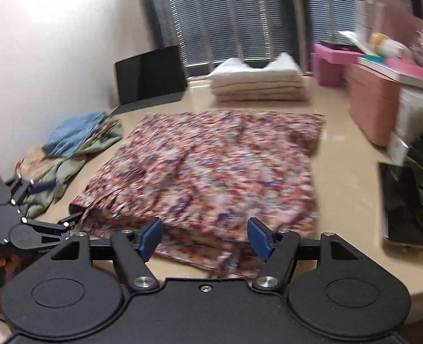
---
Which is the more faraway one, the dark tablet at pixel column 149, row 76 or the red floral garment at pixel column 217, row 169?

the dark tablet

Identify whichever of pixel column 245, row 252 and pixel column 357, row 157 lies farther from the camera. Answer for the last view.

pixel column 357, row 157

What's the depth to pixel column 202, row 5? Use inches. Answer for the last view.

roughly 25.9 inches

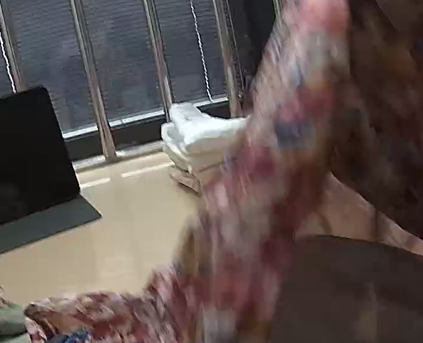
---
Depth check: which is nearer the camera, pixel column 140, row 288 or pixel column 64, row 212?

pixel column 140, row 288

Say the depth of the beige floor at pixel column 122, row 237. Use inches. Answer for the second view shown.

roughly 20.3 inches

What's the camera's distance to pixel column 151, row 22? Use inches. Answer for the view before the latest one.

roughly 30.1 inches

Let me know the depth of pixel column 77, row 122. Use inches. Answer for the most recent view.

roughly 33.3 inches

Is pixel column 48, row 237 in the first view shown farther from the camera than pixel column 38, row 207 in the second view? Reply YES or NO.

NO

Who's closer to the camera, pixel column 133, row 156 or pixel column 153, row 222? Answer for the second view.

pixel column 153, row 222

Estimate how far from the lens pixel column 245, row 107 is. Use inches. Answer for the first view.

roughly 20.7 inches

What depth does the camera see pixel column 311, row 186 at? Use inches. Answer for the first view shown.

roughly 8.4 inches

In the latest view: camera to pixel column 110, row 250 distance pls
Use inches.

roughly 19.1 inches

